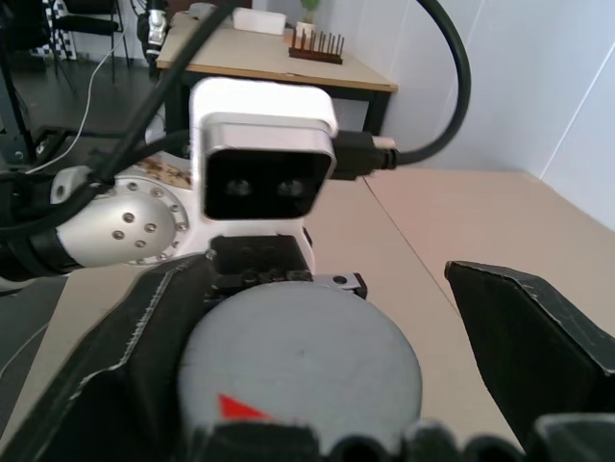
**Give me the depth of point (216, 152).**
Point (216, 152) is at a depth of 11.1 centimeters.

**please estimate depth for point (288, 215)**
In this image, the depth of point (288, 215) is roughly 14.7 centimeters.

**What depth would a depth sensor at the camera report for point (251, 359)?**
In camera coordinates, point (251, 359) has a depth of 7.3 centimeters.

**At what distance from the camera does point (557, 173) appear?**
Point (557, 173) appears at a camera distance of 76.0 centimeters.

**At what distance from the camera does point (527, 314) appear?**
The range from the camera to point (527, 314) is 7.1 centimeters.

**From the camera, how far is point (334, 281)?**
From the lens, point (334, 281) is about 14.7 centimeters away.

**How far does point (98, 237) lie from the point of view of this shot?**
In camera coordinates, point (98, 237) has a depth of 20.1 centimeters.

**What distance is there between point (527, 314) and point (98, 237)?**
Between point (527, 314) and point (98, 237), the distance is 20.0 centimeters.

